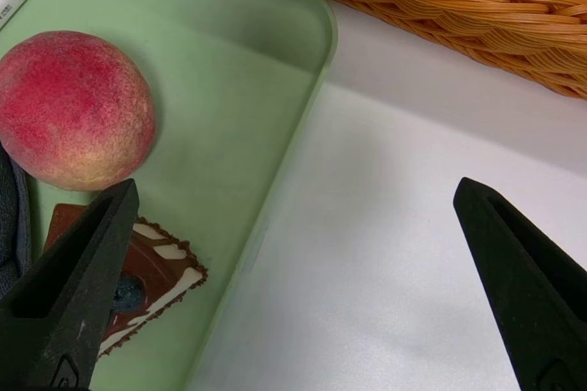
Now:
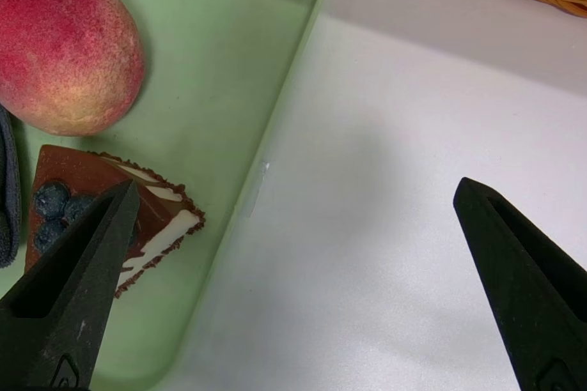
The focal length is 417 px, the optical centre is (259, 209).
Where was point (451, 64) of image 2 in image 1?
[446, 135]
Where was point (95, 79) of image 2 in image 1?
[110, 145]
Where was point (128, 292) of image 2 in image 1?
[130, 341]
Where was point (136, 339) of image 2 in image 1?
[136, 388]
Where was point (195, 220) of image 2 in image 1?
[198, 276]
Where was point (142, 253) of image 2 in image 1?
[147, 312]
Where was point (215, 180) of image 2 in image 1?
[219, 236]
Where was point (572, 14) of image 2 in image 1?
[559, 93]
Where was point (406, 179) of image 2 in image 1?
[401, 242]
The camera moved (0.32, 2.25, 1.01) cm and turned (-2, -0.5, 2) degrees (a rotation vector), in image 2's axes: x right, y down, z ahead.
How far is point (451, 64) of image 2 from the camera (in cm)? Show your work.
Match in image 1: (446, 135)
Lens distortion: small
Corrected for the turn = (446, 135) rotated by (2, 0.5, -2) degrees = (449, 113)
Shift in y = 113 - 64 = 49 px
Pixels from centre = 113 - 209 = -96 px
Depth = (focal length * move down - pixels from centre * move ahead) / shift = (417 * 2.25 - (-96) * 1.01) / 49 = (938.25 - (-96.96)) / 49 = 1035.21 / 49 = 21.1 cm
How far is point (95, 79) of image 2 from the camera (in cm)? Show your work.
Match in image 1: (110, 145)
Lens distortion: small
Corrected for the turn = (110, 145) rotated by (2, 0.5, -2) degrees = (111, 135)
Shift in y = 135 - 79 = 56 px
Pixels from centre = 135 - 209 = -74 px
Depth = (focal length * move down - pixels from centre * move ahead) / shift = (417 * 2.25 - (-74) * 1.01) / 56 = (938.25 - (-74.74)) / 56 = 1012.99 / 56 = 18.1 cm
